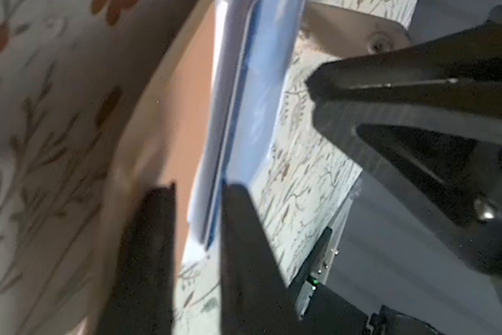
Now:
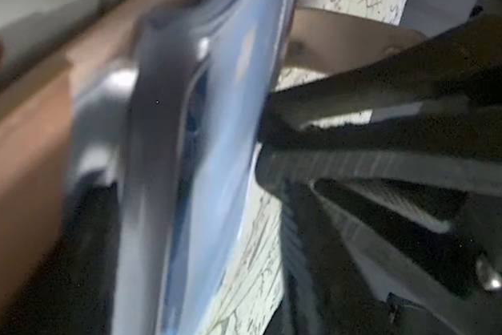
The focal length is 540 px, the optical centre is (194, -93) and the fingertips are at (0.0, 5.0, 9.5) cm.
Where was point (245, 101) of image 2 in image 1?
[279, 37]
